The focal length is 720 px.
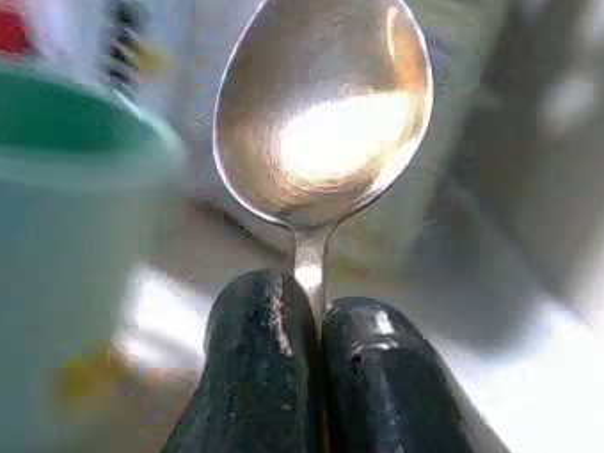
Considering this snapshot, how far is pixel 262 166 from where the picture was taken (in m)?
0.137

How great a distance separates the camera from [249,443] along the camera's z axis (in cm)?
6.0

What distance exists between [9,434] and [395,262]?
22.6 cm

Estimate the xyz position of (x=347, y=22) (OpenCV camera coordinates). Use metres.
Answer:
(0.008, -0.039, 0.140)

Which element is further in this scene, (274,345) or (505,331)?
(505,331)

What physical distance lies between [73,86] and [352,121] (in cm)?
9.4

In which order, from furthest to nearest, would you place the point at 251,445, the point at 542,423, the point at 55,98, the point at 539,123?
the point at 539,123 > the point at 542,423 > the point at 55,98 > the point at 251,445

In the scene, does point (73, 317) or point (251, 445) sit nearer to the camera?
point (251, 445)

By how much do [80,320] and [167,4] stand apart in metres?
0.146

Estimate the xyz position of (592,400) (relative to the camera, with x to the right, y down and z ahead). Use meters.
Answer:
(0.100, 0.060, 0.250)

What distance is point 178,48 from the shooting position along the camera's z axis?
25.7cm

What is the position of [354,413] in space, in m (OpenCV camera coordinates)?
(0.005, 0.018, 0.068)

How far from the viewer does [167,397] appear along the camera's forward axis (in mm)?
194

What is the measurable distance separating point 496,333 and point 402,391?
257 millimetres

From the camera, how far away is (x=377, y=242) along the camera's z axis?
0.335 meters

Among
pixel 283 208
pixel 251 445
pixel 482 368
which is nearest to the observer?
pixel 251 445

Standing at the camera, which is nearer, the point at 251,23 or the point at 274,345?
the point at 274,345

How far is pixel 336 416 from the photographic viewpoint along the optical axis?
2.78 inches

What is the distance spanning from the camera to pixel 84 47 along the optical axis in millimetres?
266

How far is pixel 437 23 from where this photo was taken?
0.299 metres

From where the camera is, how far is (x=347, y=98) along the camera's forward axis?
0.135 meters

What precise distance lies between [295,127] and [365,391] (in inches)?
3.00
